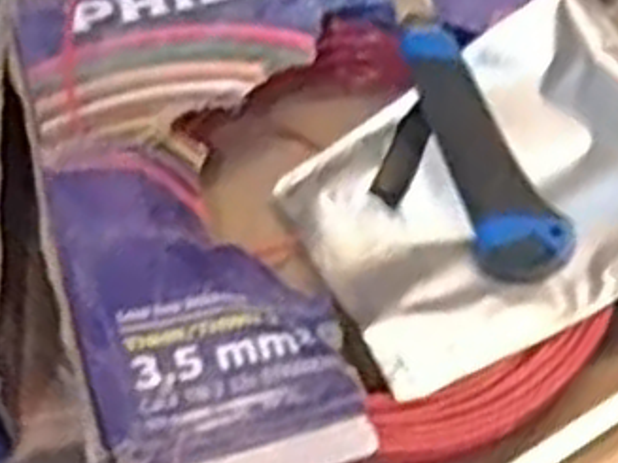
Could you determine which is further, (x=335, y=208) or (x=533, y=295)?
(x=335, y=208)

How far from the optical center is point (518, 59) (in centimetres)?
62.4

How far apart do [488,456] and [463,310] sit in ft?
0.220

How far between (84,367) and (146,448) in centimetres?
4.4

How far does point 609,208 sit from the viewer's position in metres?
0.576

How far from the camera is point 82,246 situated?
575 mm

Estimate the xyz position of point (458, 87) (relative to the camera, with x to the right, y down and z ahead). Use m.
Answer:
(0.074, -0.072, 0.632)

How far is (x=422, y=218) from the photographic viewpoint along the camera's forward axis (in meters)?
0.617

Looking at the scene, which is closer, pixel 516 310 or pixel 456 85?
pixel 516 310

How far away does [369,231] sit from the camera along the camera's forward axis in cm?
62.0

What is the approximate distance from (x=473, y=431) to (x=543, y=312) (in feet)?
0.210

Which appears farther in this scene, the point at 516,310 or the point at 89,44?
the point at 89,44

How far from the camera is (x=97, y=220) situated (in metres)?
0.582

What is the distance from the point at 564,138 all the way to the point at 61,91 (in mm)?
238

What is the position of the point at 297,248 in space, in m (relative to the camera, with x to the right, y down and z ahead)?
(-0.005, 0.008, 0.633)

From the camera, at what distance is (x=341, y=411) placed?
538 mm

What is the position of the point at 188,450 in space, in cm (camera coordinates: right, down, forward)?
(-4.9, 9.0, 52.7)

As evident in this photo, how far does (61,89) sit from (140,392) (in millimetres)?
164

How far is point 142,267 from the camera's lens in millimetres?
570

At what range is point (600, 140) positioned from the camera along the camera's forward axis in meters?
0.591

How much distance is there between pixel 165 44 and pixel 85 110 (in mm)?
52
